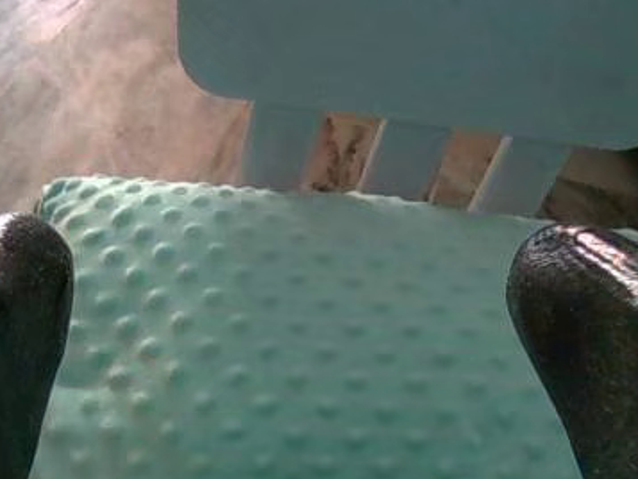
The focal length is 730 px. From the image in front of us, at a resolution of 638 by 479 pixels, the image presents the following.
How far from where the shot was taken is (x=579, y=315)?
0.090m

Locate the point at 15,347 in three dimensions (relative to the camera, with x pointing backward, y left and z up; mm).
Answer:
(-77, 33, -12)

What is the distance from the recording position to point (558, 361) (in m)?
0.096

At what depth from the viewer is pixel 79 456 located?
33.2 cm

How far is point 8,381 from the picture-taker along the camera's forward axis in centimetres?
7.5

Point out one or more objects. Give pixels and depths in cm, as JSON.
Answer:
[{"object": "pillow", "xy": [295, 408], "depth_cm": 34.8}]

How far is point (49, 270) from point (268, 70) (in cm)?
37.1

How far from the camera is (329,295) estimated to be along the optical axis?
15.19 inches

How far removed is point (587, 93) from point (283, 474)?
1.029 ft

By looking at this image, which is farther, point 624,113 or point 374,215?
point 624,113

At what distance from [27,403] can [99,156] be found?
0.937 metres

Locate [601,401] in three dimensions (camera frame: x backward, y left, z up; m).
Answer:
(-0.087, -0.032, -0.018)

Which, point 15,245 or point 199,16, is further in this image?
point 199,16

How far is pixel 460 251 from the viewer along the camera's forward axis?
428 mm

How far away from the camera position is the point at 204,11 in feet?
1.346

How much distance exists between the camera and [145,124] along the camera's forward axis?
1.023m

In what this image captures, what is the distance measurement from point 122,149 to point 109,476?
0.721 metres

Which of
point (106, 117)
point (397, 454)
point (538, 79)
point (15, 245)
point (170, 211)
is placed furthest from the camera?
point (106, 117)
